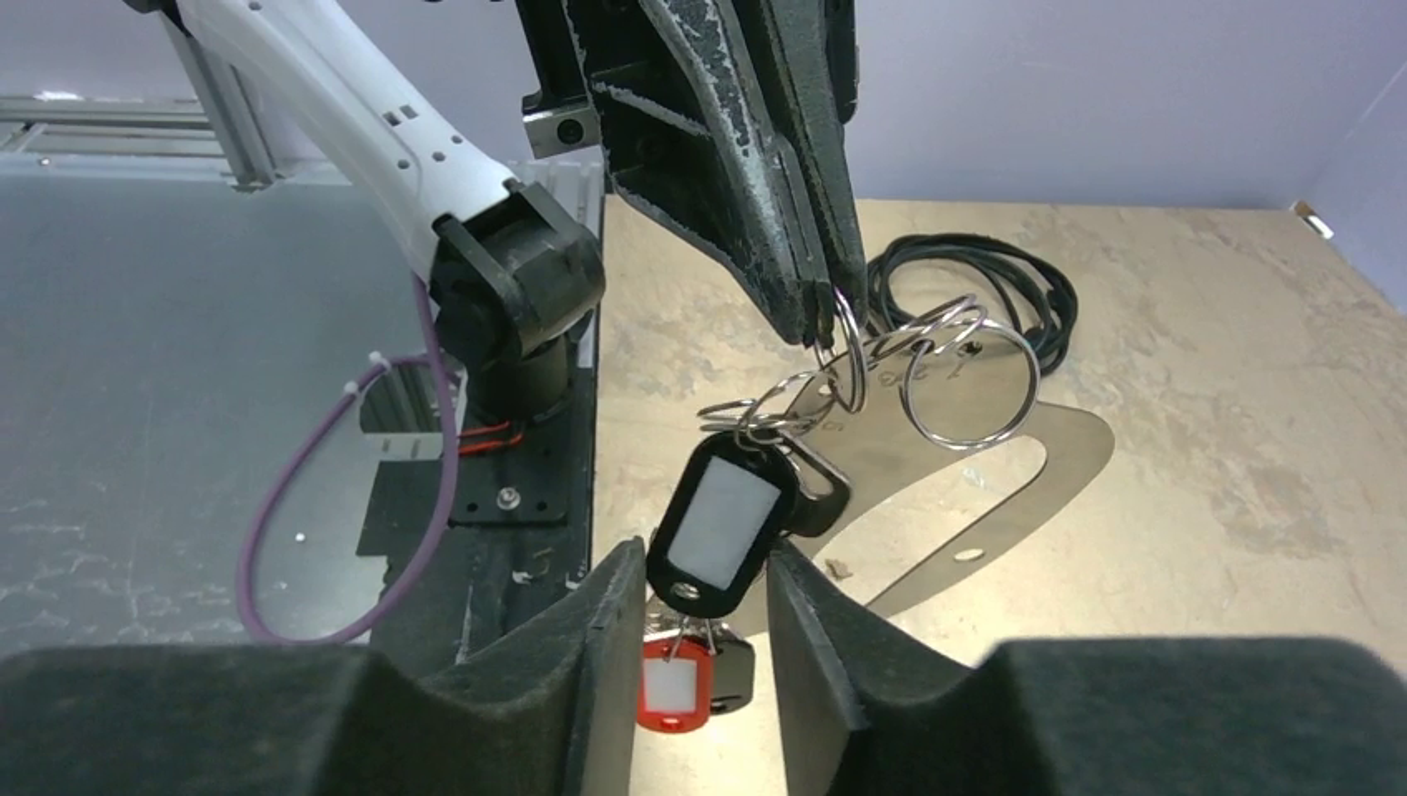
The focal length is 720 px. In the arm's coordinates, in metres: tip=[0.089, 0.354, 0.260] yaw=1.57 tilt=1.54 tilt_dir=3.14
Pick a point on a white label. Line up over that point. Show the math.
White label: pixel (735, 498)
Spot straight below the gripper: (707, 534)
Offset right in the picture ≈ 0.004 m
Offset up in the picture ≈ -0.003 m
Picture right, in the arm's axes = (cos(yaw), sin(yaw)) = (cos(1.57), sin(1.57)) = (0.001, 1.000)
Picture up, in the arm's axes = (-sin(yaw), cos(yaw)) = (-1.000, 0.001)
Move = offset right × picture right + offset up × picture up = 0.004 × (0.001, 1.000) + (-0.003) × (-1.000, 0.001) = (0.003, 0.004) m
New position = tip + move = (0.089, 0.354) + (0.003, 0.004) = (0.092, 0.358) m
Length of the move = √(0.003² + 0.004²) = 0.005 m
Lined up to begin with (within 0.02 m)? 0.005 < 0.02, so yes
